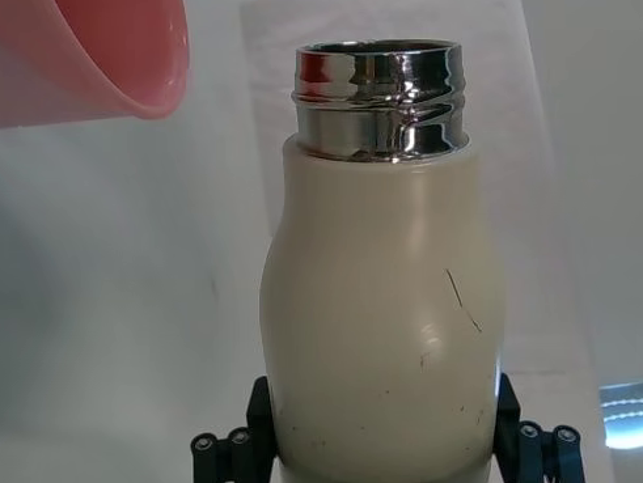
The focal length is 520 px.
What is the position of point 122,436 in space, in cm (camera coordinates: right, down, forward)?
(-8.4, 8.3, 22.8)

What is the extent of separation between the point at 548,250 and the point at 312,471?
44.9cm

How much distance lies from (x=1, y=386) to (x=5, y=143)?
0.083 metres

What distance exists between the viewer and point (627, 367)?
699mm

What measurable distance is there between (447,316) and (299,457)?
6.2 centimetres

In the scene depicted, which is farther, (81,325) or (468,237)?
(81,325)

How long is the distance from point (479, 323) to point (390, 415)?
0.107ft

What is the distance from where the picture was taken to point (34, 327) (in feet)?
0.620

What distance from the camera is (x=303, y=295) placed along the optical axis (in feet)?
0.425

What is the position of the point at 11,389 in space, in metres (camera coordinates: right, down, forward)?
(-0.099, 0.047, 0.175)

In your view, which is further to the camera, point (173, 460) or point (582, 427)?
point (582, 427)

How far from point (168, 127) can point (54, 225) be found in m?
0.133

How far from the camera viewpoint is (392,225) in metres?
0.117

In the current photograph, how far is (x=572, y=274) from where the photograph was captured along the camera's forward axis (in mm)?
520

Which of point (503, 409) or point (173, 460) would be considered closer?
point (503, 409)

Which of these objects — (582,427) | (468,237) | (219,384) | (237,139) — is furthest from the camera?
(582,427)

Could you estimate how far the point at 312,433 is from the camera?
14.2 cm

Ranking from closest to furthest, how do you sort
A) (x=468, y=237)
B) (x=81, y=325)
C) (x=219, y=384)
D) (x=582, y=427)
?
(x=468, y=237) → (x=81, y=325) → (x=219, y=384) → (x=582, y=427)

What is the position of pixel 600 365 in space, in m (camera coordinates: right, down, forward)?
(0.397, 0.178, 0.708)

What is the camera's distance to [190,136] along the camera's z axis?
0.357 m

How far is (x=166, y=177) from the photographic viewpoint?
31.1cm

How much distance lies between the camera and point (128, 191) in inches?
10.49

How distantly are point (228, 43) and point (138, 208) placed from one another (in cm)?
26.5
